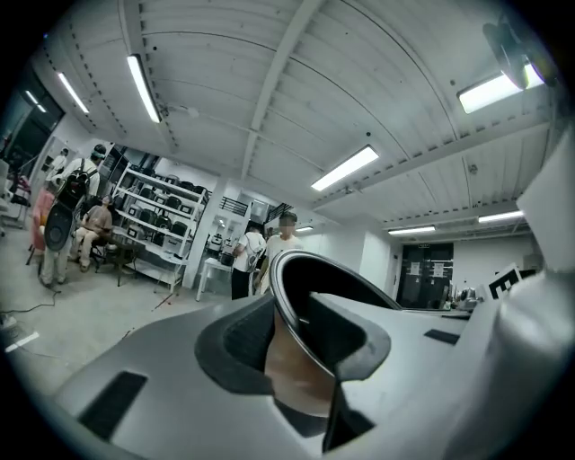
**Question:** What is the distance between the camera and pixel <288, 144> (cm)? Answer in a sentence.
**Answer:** In camera coordinates, pixel <288, 144> has a depth of 195.5 centimetres.

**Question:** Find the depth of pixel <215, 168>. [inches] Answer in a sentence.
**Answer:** From where the picture was taken, pixel <215, 168> is about 108.6 inches away.

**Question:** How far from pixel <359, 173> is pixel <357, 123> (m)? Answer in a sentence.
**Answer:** Between pixel <357, 123> and pixel <359, 173>, the distance is 0.978 metres.

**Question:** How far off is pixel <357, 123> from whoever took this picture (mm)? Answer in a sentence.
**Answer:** Looking through the camera, pixel <357, 123> is about 1302 millimetres away.

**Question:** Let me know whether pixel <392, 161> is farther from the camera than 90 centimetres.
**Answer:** Yes.

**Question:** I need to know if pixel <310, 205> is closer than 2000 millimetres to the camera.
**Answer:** No.

